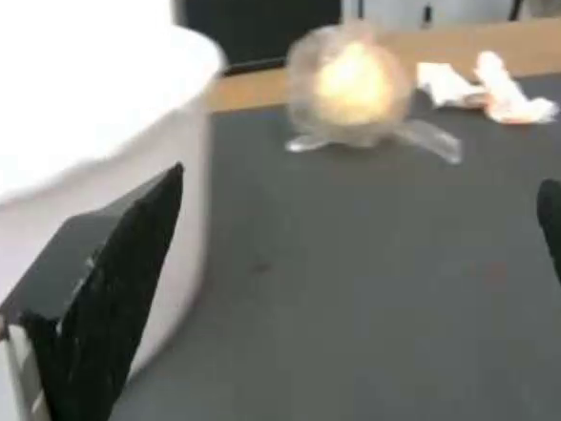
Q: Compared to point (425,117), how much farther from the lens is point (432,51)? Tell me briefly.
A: Around 190 millimetres, I think.
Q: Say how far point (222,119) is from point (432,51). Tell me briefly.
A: Around 330 millimetres.
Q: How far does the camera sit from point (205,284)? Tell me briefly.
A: Roughly 263 millimetres.
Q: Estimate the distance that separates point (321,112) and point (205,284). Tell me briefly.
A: Around 152 millimetres.
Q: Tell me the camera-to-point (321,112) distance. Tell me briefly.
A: Around 362 millimetres.
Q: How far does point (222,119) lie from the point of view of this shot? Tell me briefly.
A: Approximately 456 millimetres.
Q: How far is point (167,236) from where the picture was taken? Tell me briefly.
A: About 123 millimetres from the camera.
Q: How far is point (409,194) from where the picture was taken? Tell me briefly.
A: 323 millimetres, roughly.
